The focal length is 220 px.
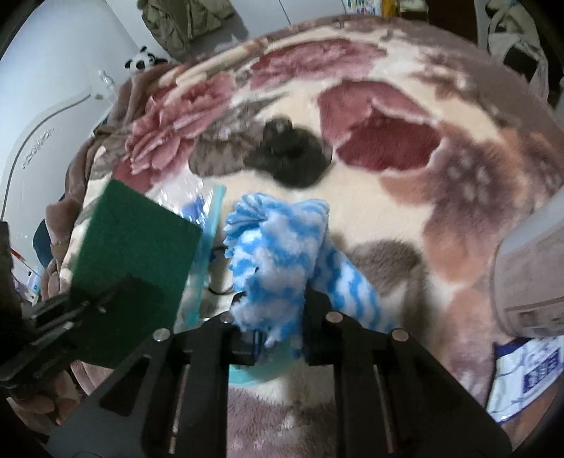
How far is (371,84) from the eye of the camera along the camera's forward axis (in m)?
0.29

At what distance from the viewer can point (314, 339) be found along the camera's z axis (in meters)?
0.07

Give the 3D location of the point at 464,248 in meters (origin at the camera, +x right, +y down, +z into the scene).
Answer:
(0.150, 0.019, 0.127)

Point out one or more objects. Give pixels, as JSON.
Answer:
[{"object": "white labelled container", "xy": [529, 274]}, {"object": "printed pouch", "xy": [525, 373]}, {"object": "blue-and-white striped cloth", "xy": [279, 253]}]

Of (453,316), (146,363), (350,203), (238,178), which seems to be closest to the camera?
(146,363)

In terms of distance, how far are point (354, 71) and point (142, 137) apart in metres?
0.70

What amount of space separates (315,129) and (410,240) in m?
0.20

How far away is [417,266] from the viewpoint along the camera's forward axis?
0.14 metres

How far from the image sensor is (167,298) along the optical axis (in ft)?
0.52

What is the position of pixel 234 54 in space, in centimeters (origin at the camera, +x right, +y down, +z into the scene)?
(-17.4, -67.2, 65.2)

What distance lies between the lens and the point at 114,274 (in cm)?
12.5

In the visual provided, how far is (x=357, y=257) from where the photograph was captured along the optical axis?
0.545 ft

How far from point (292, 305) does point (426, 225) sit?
13.6cm

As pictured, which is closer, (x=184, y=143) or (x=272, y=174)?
(x=272, y=174)

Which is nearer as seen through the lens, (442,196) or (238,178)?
(442,196)

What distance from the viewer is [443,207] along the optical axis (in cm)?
14.9

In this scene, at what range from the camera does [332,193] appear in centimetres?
21.0

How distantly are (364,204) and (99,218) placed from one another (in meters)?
0.22
